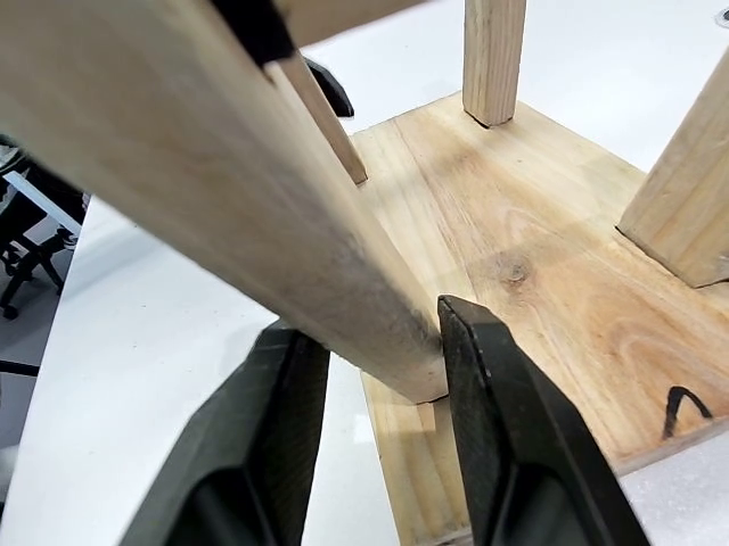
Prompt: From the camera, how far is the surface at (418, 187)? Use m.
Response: about 0.198 m

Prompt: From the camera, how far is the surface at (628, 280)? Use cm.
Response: about 12.9 cm

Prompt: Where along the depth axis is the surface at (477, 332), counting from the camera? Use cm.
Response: about 7.2 cm

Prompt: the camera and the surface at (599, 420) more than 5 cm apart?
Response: yes

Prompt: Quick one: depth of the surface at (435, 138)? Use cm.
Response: about 22.4 cm

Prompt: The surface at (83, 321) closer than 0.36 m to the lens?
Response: yes

